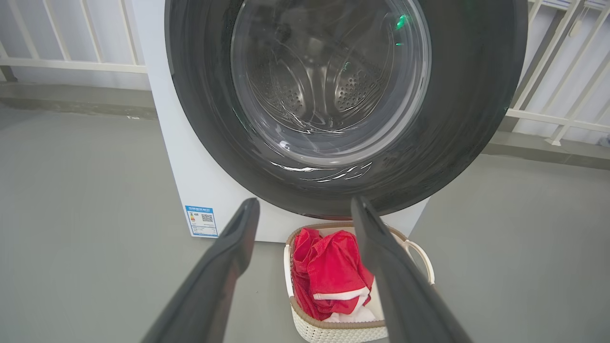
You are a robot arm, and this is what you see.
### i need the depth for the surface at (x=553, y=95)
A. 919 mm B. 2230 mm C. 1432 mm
C

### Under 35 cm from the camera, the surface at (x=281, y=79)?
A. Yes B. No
B

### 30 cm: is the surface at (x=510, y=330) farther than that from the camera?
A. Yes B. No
A

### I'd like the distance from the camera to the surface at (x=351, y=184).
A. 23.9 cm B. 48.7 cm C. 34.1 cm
B

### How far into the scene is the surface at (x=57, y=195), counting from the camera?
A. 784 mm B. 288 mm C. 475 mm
A

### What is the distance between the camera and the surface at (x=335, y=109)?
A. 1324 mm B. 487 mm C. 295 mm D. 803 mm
B

